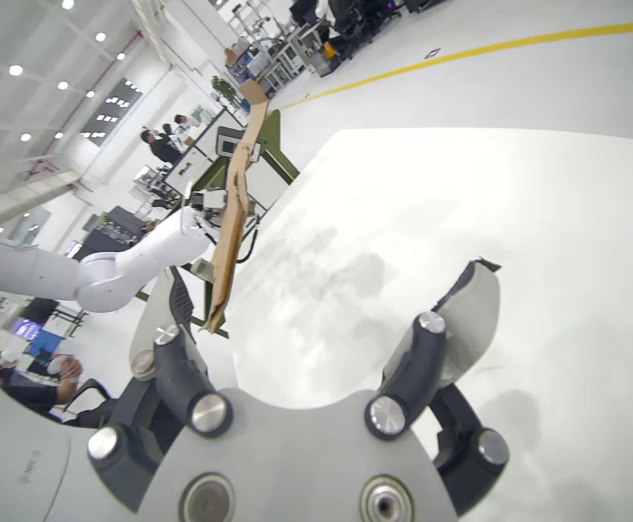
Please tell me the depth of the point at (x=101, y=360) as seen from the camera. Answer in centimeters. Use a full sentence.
The z-distance from the camera to the point at (x=101, y=360) is 255.8 centimeters.
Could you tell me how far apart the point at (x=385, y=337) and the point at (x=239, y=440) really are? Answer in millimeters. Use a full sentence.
Between the point at (x=385, y=337) and the point at (x=239, y=440), the distance is 272 millimeters.
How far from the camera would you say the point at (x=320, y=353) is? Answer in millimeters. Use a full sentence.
The distance from the camera to the point at (x=320, y=353) is 345 millimeters.
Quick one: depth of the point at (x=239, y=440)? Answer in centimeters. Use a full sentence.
The distance between the lens and the point at (x=239, y=440) is 5.2 centimeters.
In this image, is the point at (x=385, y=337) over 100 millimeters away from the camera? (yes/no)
Yes
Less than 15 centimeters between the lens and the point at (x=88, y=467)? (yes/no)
No
